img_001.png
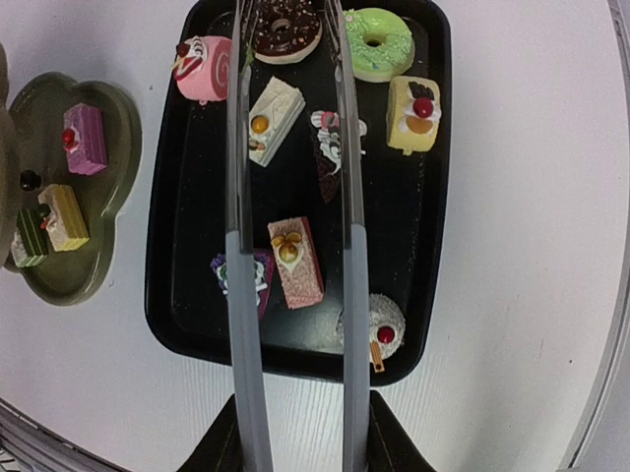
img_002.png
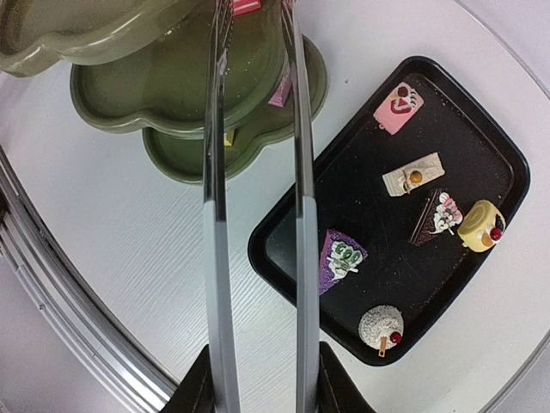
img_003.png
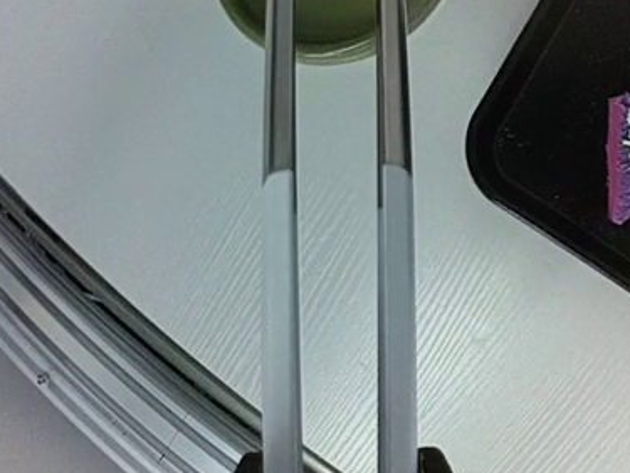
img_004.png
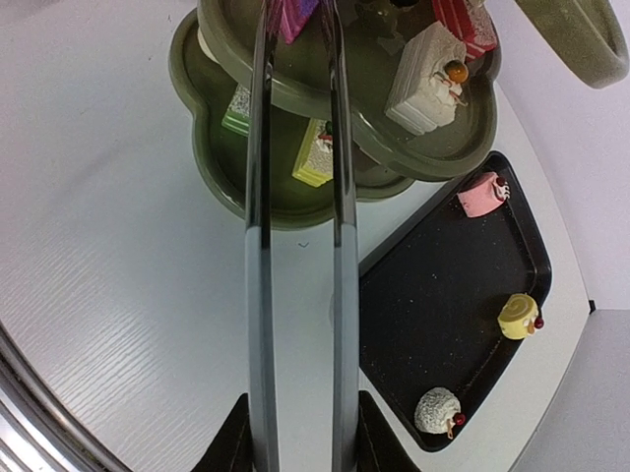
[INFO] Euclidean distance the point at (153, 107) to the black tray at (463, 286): 38.1 centimeters
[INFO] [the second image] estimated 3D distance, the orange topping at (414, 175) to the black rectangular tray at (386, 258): 10.6 centimeters
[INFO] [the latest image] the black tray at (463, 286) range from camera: 37.5 centimeters
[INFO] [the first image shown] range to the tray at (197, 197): 28.8 centimeters
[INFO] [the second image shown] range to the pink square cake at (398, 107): 27.6 centimeters
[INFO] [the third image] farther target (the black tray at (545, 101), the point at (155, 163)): the point at (155, 163)
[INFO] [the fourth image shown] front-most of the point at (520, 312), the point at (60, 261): the point at (60, 261)
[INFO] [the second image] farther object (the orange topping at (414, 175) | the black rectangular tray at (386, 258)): the black rectangular tray
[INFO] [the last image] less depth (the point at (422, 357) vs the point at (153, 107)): the point at (153, 107)
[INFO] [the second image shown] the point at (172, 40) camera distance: 22.3 centimeters
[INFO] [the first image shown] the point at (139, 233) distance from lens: 29.7 centimeters
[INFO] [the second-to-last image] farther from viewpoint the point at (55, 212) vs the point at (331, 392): the point at (55, 212)
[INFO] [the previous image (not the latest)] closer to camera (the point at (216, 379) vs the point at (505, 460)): the point at (505, 460)
